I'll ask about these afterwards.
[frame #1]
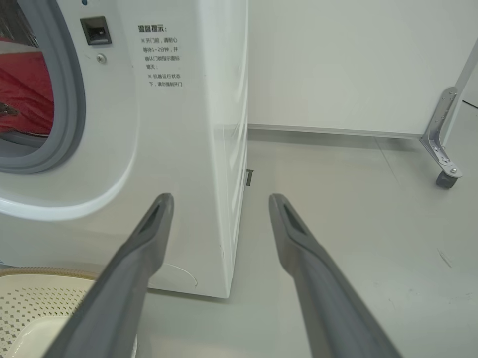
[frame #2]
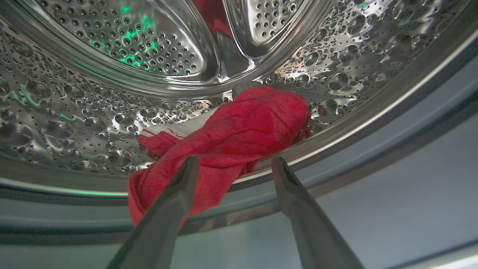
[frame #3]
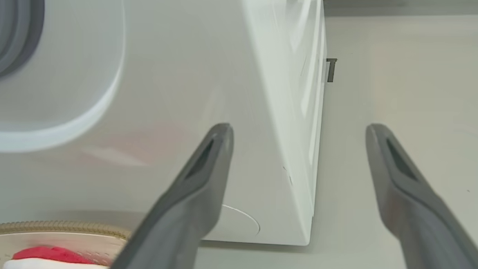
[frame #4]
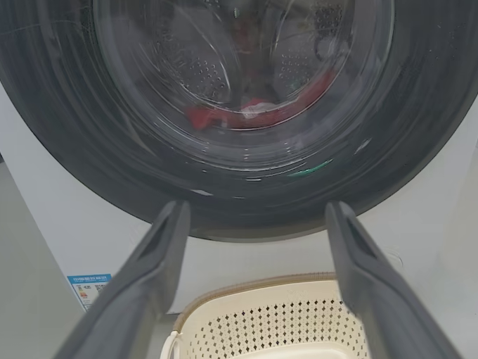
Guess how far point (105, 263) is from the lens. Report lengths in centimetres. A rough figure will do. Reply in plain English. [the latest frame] It's roughly 50 centimetres from the lens.
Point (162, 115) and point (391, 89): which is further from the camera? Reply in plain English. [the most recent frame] I'd go with point (162, 115).
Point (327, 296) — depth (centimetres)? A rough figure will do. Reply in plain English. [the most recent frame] Approximately 48 centimetres.
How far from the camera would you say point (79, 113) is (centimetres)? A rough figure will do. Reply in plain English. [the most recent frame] Maybe 35 centimetres.
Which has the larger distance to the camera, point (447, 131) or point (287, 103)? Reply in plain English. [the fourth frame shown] It's point (287, 103).
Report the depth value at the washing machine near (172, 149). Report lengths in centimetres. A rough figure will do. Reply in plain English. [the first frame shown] That's 23 centimetres.
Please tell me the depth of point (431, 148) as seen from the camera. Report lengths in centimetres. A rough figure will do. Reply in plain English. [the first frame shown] Roughly 77 centimetres.
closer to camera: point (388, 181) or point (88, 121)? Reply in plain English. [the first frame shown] Looks like point (88, 121).
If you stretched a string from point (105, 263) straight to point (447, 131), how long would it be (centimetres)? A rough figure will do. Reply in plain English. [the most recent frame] They're about 46 centimetres apart.
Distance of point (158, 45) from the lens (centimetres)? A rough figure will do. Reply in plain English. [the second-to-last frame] It's about 22 centimetres away.
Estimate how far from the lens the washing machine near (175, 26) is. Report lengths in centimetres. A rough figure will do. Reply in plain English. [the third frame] Around 21 centimetres.
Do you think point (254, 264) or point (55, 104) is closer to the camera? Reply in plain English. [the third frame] Point (55, 104) is in front.
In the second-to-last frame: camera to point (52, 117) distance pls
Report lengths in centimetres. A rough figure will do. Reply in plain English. Roughly 34 centimetres from the viewpoint.
